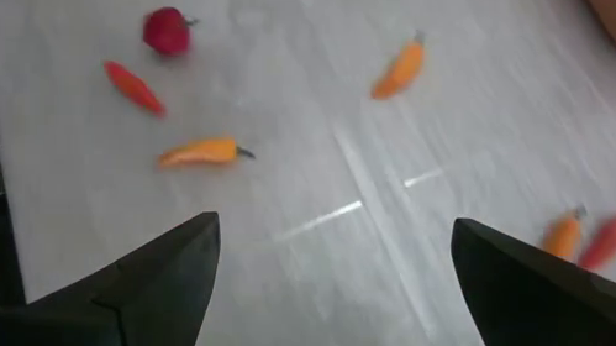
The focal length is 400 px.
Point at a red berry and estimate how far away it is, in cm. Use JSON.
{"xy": [166, 31], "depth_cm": 28.3}
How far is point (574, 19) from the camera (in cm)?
32.1
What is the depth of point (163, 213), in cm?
26.4
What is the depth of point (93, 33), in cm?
30.8
